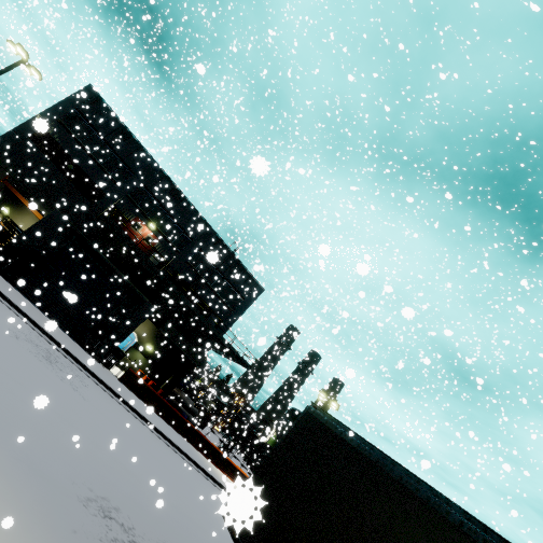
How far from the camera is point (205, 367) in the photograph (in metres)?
33.6

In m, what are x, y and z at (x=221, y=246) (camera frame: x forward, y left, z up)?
(35.01, 5.21, 2.59)

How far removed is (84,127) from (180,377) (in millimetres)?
23993

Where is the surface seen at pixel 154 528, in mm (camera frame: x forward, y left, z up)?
(8896, 3052, -6653)

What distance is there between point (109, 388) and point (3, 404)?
1127 cm

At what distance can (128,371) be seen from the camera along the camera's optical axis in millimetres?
22846

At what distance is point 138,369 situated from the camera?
30.8m

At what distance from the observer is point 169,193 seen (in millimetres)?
32614

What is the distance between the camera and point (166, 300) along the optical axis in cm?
3218

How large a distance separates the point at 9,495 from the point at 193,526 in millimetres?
7934

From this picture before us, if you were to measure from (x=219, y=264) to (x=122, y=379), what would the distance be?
15.2 m

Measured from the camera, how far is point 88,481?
26.6ft

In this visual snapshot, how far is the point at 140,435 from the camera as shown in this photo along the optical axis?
16.1m

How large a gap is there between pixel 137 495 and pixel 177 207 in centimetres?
2687

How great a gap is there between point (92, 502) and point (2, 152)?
96.6 ft

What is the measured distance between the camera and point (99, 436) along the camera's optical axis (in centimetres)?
1130

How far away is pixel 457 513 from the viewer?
4.56m

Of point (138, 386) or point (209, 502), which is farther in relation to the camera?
point (138, 386)

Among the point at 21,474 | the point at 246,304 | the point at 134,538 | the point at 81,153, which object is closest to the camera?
the point at 21,474

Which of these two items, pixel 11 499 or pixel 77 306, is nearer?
pixel 11 499

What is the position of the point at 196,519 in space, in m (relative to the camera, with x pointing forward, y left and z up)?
(12.34, 2.71, -8.88)

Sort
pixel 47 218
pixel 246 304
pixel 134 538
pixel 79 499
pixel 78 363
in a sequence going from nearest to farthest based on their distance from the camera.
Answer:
pixel 79 499 → pixel 134 538 → pixel 78 363 → pixel 47 218 → pixel 246 304
